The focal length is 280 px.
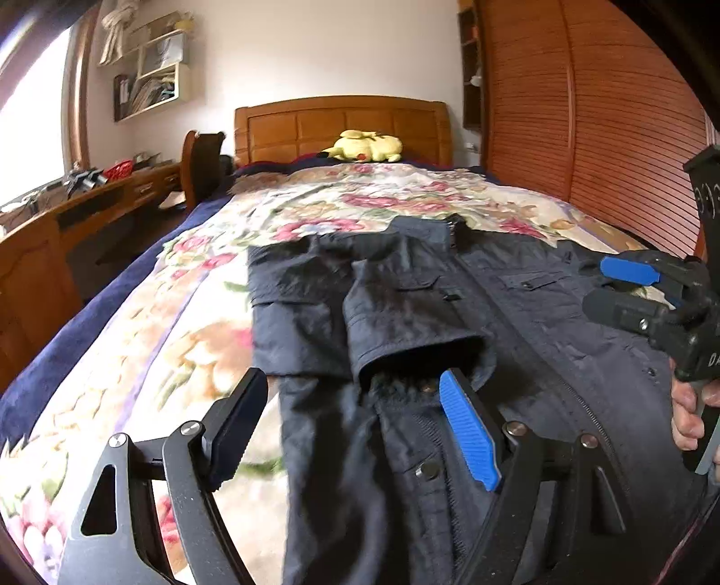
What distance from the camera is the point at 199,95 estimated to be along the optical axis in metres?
1.218

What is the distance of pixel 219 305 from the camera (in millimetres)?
351

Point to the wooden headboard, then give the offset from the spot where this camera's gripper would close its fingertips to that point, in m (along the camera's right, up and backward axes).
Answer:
[342, 126], offset (-0.077, 1.112, -1.321)

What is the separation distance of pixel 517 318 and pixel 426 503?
0.238 meters

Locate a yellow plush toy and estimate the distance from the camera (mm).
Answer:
[367,146], 1355 mm

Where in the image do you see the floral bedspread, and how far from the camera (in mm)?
[360, 194], 937 mm

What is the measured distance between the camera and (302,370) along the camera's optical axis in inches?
8.92

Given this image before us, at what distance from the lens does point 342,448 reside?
0.169 metres

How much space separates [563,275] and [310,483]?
1.514 ft

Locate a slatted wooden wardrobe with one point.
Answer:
(608, 135)

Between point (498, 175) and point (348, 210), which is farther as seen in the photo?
point (498, 175)

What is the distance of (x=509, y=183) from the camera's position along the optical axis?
1.235m

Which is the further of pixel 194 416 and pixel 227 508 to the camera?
pixel 194 416

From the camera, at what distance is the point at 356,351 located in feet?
0.701

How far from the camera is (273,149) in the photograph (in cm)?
144.2

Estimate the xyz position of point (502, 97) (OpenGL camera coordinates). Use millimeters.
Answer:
(809, 1128, -1048)

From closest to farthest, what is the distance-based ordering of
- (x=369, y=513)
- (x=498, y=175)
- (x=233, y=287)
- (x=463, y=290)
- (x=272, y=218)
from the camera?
1. (x=369, y=513)
2. (x=463, y=290)
3. (x=233, y=287)
4. (x=272, y=218)
5. (x=498, y=175)

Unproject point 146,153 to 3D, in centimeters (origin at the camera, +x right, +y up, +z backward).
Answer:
(-146.1, 105.2, -132.1)

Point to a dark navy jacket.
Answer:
(518, 315)

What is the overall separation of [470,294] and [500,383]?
146mm

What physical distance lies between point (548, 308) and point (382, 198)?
701mm

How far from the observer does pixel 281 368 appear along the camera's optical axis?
0.753ft
